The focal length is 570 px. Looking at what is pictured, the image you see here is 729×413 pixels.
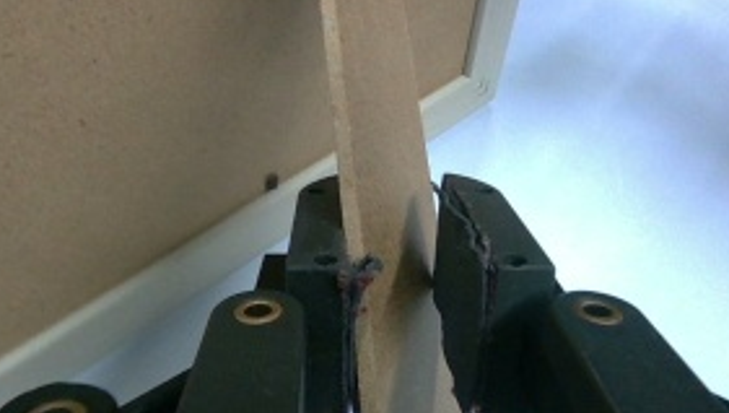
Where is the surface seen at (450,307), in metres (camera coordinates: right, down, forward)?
(0.013, 0.016, 0.089)

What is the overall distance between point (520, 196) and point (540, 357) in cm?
17.7

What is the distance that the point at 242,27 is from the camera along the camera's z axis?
0.15 meters

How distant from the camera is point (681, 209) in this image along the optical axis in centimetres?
25.7

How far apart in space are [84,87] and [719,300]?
24.6 centimetres

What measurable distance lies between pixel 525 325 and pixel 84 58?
11.3 centimetres

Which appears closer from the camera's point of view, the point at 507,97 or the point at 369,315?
the point at 369,315

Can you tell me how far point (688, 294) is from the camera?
0.768 ft

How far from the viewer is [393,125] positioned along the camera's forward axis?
4.16 inches

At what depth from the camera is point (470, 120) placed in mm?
263

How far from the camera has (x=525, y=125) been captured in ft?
0.88

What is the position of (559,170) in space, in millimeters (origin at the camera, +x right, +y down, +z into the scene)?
(87, -16, 257)

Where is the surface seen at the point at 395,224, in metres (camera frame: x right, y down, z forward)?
(0.005, 0.003, 0.095)

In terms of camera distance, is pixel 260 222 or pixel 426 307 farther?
pixel 260 222

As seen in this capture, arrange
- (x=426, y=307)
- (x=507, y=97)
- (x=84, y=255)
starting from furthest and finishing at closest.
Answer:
(x=507, y=97)
(x=84, y=255)
(x=426, y=307)

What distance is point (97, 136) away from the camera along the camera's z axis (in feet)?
0.47

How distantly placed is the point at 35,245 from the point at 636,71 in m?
0.29

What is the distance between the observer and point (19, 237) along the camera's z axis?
14.4 centimetres

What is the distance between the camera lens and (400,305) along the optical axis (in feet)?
0.29

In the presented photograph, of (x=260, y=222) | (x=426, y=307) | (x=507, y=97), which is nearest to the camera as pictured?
(x=426, y=307)

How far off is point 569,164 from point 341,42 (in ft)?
0.64

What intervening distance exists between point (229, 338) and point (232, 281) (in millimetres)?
144

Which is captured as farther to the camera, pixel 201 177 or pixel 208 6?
pixel 201 177
